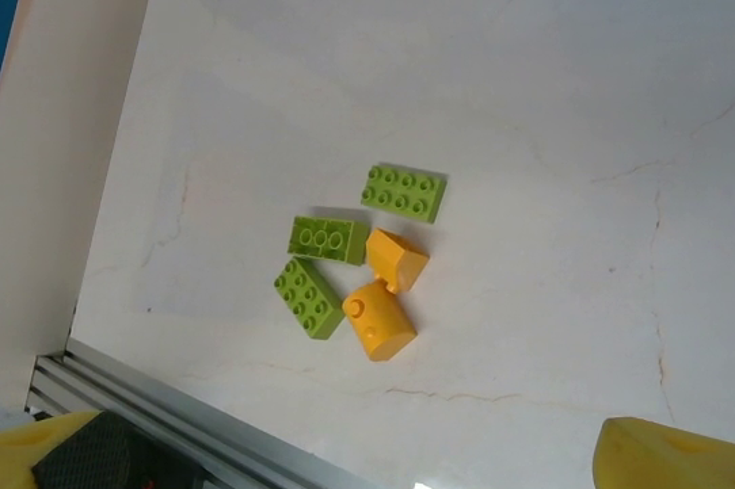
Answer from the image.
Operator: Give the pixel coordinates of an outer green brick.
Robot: (x=403, y=190)
